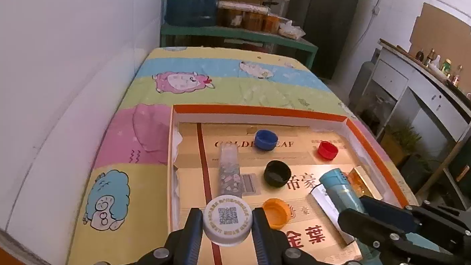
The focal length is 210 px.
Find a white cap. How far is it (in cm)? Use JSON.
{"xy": [227, 219], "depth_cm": 11.3}
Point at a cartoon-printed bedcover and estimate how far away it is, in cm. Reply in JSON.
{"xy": [121, 222], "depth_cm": 17.0}
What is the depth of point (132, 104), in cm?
30.8
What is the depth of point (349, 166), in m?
0.27
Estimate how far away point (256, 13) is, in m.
0.84
